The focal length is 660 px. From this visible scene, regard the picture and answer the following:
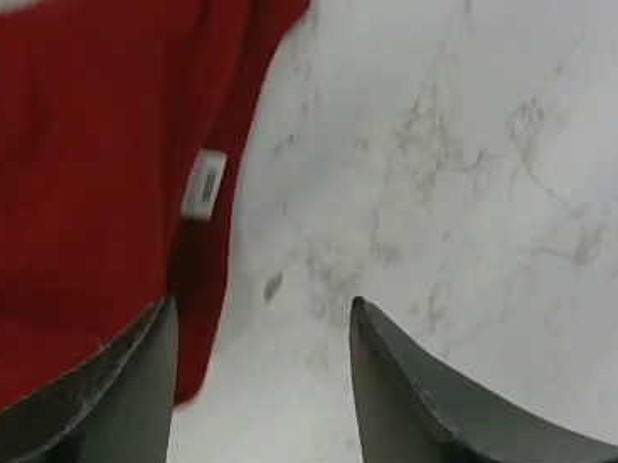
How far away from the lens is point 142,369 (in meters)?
0.107

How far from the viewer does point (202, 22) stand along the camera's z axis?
218 mm

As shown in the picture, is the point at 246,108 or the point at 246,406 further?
the point at 246,406

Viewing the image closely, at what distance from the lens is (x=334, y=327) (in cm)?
26.9

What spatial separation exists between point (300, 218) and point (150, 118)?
69 millimetres

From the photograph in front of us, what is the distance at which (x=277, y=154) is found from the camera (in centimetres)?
24.3

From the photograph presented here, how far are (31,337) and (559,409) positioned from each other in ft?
0.790

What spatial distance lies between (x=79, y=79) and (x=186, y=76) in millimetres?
35

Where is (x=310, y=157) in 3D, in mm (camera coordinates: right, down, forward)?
(0, -28, 247)

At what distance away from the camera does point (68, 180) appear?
8.24 inches

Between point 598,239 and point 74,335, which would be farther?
point 598,239

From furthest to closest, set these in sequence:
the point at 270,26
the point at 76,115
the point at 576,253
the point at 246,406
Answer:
the point at 576,253
the point at 246,406
the point at 270,26
the point at 76,115

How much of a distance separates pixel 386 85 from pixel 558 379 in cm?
16.5

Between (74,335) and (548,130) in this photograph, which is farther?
(548,130)

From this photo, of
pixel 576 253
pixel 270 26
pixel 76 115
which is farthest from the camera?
pixel 576 253

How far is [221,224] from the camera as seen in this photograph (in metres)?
0.240

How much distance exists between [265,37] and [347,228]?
0.079 metres

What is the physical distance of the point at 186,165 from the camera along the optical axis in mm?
225

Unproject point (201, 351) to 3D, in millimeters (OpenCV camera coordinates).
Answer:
(-41, 45, 248)

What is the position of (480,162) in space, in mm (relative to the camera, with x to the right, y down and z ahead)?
(69, -28, 271)

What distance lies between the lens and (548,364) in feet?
1.013

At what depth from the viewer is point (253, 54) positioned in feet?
0.748

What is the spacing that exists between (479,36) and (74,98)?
0.152m
